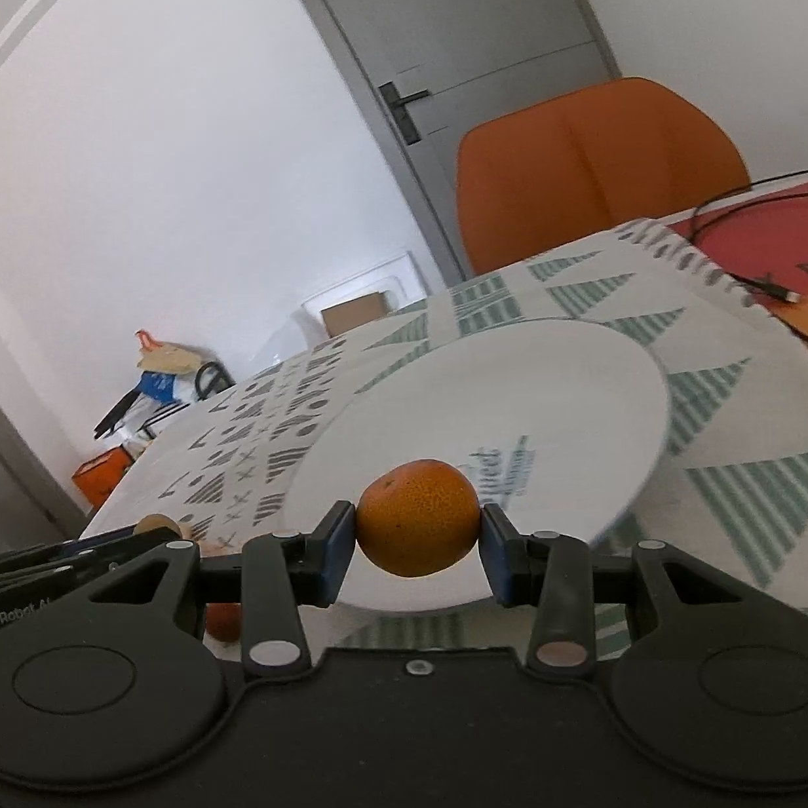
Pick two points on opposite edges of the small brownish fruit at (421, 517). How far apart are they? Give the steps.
Actual span ≈ 3.4 cm
Edges: (361, 548), (474, 491)
Span in pixels = √((474 - 361)² + (548 - 491)²) = 127 px
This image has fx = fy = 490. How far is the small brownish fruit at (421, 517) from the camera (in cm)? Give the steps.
Distance = focal length · actual span / span in pixels = 490 · 3.4 / 127 = 13.1 cm
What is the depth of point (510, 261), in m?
0.691
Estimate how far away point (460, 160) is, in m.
0.699
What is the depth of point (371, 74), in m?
1.384
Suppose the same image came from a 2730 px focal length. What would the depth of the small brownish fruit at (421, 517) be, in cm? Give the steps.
Distance = focal length · actual span / span in pixels = 2730 · 3.4 / 127 = 73.1 cm
